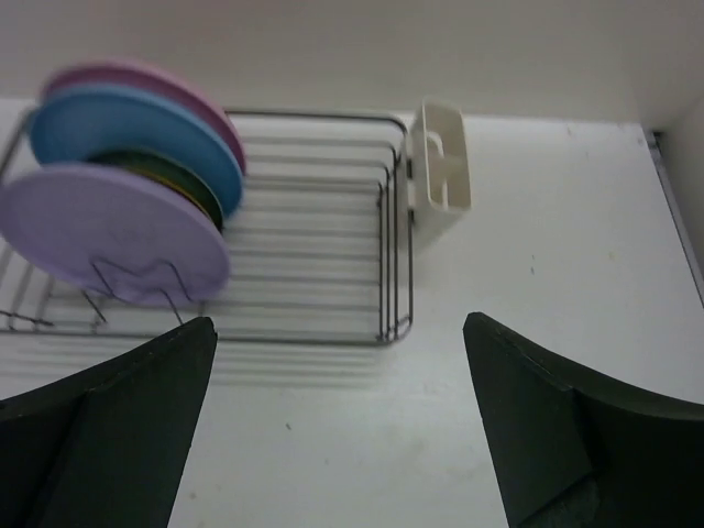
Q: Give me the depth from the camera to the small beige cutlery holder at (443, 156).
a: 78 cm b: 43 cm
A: b: 43 cm
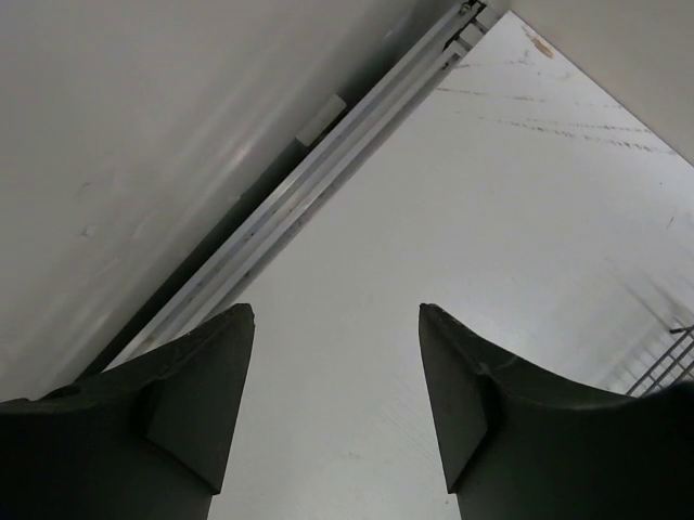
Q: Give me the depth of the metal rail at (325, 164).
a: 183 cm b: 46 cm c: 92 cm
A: b: 46 cm
